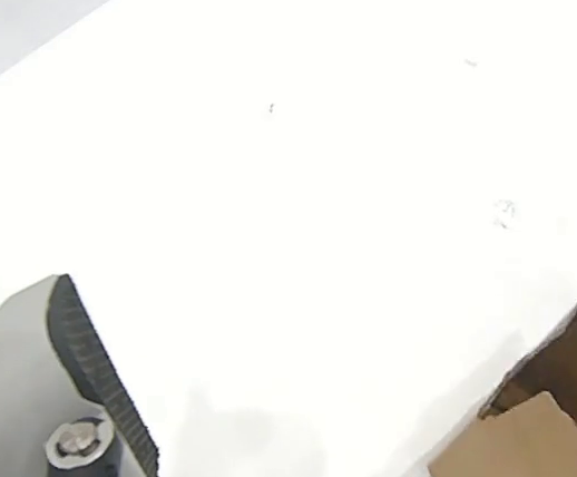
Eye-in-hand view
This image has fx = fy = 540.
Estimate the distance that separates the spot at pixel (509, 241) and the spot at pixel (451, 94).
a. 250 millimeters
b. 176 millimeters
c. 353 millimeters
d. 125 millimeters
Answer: d.
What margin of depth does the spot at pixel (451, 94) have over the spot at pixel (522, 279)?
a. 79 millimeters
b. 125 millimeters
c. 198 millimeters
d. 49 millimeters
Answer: a.
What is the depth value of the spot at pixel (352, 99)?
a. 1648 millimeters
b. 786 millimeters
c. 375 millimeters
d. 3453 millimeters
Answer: c.
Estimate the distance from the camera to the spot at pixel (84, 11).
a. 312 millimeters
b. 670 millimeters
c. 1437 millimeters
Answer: c.
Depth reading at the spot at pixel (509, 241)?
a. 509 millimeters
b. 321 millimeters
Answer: b.
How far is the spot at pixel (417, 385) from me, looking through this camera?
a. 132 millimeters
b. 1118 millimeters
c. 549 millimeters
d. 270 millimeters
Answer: d.
